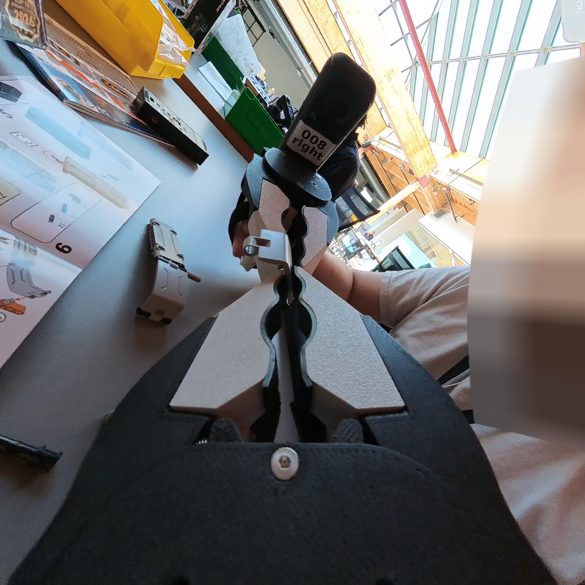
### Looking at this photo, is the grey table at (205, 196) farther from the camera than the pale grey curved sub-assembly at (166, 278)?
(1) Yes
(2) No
1

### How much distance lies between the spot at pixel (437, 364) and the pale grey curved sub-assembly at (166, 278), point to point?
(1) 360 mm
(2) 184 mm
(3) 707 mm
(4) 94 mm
1

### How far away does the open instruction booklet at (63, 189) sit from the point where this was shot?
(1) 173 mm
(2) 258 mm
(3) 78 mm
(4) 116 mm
1

